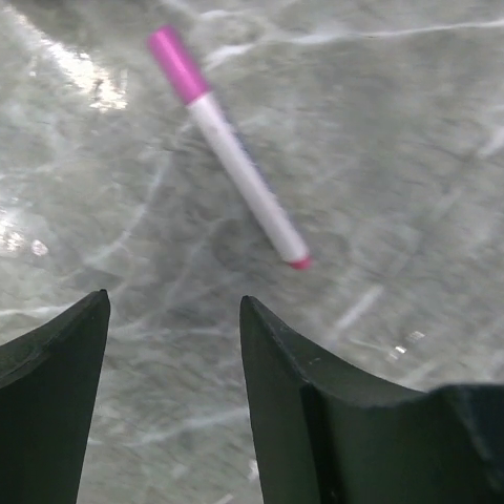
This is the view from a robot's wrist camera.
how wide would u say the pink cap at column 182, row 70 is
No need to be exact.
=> 13 mm
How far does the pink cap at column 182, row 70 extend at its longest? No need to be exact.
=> 31 mm
